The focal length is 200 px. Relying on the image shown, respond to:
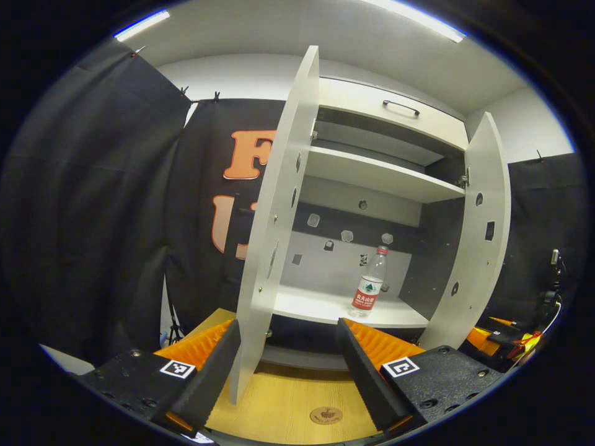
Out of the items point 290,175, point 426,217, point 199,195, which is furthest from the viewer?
point 199,195

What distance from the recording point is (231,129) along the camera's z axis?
35.33 inches

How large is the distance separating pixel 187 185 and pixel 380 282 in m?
0.908

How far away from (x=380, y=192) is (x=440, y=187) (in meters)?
0.269

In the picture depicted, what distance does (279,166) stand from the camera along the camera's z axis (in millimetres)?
189

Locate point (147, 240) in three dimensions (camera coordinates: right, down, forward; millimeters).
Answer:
(-645, 84, 673)

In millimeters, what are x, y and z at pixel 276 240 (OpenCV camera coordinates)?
(-28, 25, 258)

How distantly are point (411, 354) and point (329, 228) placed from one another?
0.643m

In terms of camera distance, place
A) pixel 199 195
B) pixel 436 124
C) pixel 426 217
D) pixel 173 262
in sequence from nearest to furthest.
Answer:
pixel 436 124 < pixel 426 217 < pixel 173 262 < pixel 199 195

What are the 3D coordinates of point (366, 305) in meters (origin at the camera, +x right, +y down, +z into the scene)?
(0.181, 0.239, 0.451)

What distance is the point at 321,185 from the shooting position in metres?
0.717

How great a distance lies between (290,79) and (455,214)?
124.6cm

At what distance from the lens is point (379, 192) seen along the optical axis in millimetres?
708

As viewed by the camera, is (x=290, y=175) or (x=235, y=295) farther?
(x=235, y=295)

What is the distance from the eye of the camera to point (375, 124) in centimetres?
47.7

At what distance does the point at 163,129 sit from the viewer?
71.5 centimetres

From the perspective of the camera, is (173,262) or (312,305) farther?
(173,262)

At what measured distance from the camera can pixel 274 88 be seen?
956 mm

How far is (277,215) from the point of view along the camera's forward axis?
9.13 inches

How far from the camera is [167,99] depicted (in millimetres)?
678

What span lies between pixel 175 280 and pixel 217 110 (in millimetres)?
1073

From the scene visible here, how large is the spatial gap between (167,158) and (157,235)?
0.421m

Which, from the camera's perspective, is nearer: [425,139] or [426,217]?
[425,139]
